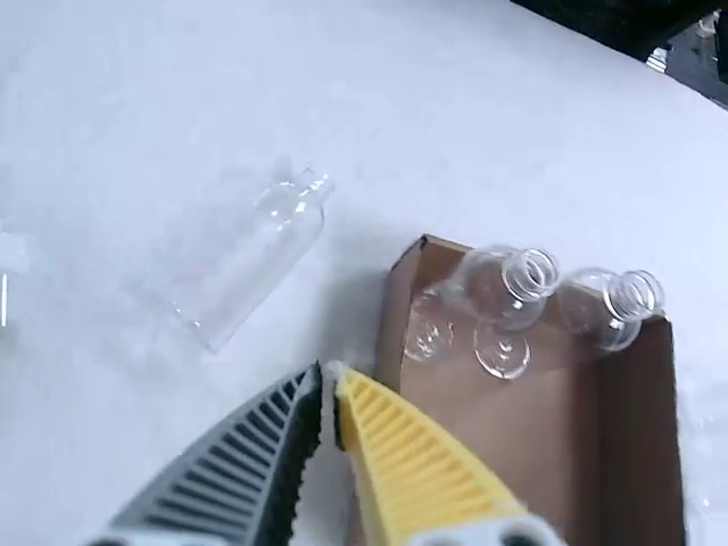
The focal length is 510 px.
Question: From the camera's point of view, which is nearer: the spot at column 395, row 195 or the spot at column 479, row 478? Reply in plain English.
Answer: That's the spot at column 479, row 478.

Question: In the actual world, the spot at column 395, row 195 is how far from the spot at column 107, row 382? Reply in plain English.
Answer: Approximately 7.4 inches.

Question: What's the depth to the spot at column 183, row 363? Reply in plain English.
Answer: It's 10.1 inches away.

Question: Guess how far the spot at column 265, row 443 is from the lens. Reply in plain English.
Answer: Roughly 3.9 inches.

